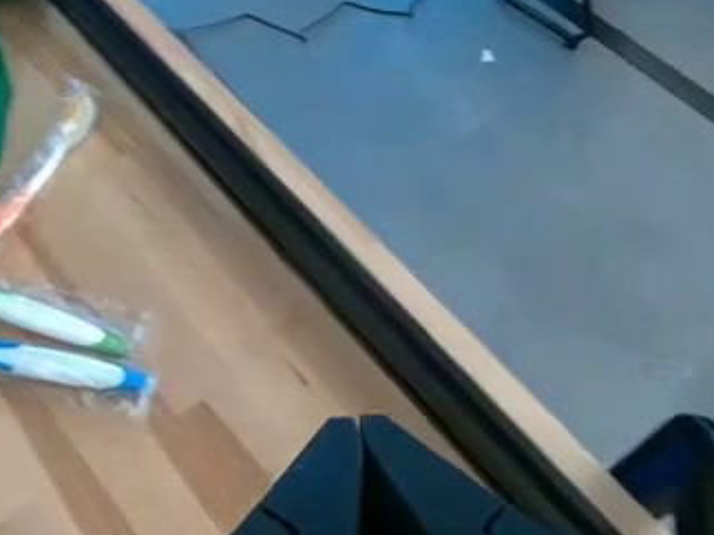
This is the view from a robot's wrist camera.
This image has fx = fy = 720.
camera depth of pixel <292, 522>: 67 mm
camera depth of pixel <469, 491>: 77 mm
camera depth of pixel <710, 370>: 1331 mm
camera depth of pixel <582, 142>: 1632 mm
